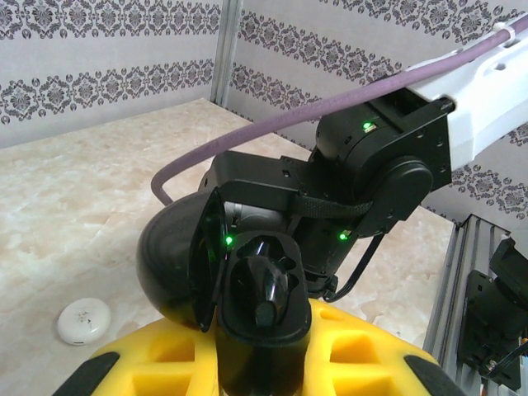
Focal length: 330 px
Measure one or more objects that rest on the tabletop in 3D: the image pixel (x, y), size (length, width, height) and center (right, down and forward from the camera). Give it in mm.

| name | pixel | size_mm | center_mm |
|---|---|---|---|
| white round object | [83, 322] | [48, 43, 21] | [-185, 131, 329] |

